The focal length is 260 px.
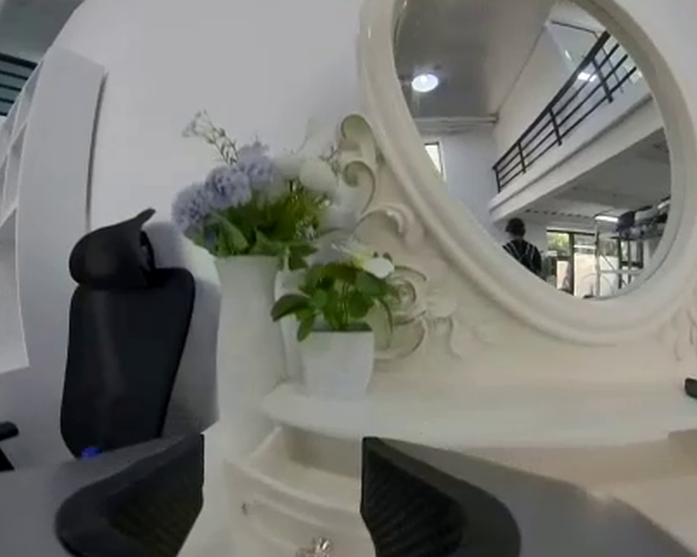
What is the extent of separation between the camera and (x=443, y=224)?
0.29 m

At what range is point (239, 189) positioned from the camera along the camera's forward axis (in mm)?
210

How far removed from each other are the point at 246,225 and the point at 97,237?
551mm

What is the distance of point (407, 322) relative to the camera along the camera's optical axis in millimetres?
299

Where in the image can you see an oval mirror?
(540, 123)

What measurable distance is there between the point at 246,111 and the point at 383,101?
292mm

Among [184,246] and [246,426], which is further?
[184,246]

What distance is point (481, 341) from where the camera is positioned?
29.5 cm

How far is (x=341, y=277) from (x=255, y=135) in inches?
14.87

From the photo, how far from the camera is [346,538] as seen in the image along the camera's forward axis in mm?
112

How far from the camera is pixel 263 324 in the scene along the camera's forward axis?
0.27m

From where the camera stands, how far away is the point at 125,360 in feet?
1.27

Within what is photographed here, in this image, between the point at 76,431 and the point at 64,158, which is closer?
the point at 76,431

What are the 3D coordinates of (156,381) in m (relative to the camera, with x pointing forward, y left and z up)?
(0.353, 0.331, -0.178)

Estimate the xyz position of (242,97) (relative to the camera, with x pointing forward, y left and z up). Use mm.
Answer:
(448, 188, 368)

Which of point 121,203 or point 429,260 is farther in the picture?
point 121,203

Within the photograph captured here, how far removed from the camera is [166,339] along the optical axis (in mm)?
374

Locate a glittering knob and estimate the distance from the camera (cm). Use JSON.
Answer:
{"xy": [319, 552], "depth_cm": 10.9}

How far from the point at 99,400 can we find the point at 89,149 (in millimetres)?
889
